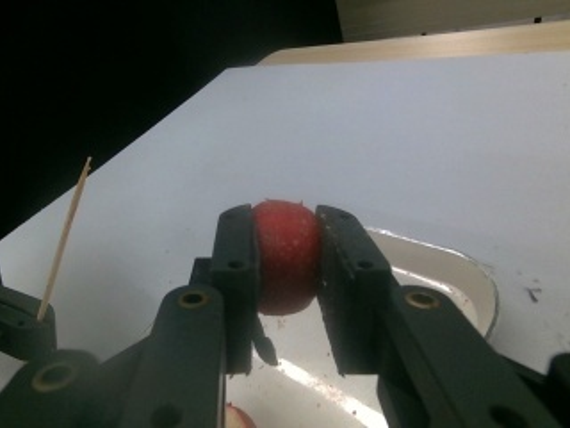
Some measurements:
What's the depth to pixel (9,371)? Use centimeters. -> Estimated at 25.4 centimeters.
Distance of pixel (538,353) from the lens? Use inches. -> 6.4 inches, roughly.
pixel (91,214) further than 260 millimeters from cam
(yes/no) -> yes
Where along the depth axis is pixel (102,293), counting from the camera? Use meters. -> Estimated at 0.282 meters.
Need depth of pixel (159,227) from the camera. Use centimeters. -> Around 32.3 centimeters.
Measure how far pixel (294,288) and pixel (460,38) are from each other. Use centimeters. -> I get 44.7 centimeters.
